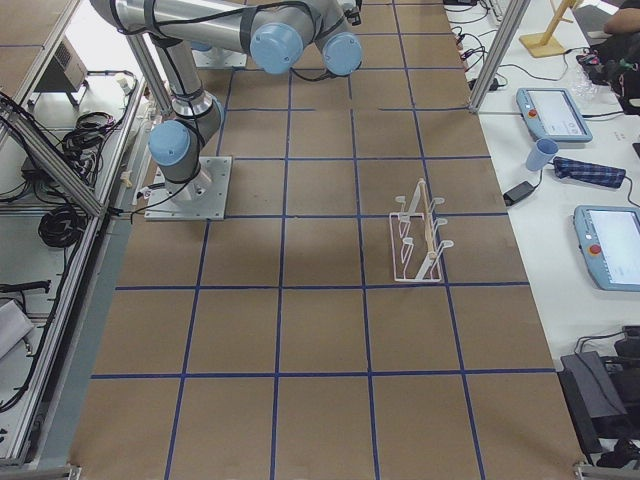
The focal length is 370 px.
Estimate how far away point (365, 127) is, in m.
1.372
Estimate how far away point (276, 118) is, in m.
1.397
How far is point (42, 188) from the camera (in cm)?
203.4
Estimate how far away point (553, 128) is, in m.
1.421
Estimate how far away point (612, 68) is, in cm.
155.1
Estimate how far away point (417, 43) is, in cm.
162.5
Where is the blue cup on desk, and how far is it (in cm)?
(544, 149), 130.2 cm
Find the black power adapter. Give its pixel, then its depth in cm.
(521, 190), 129.1 cm
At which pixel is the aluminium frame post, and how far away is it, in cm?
(514, 19), 110.3 cm
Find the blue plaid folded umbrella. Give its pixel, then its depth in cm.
(563, 167), 133.1 cm
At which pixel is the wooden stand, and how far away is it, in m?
(538, 44), 1.713 m
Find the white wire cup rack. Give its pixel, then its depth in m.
(417, 249), 1.113 m
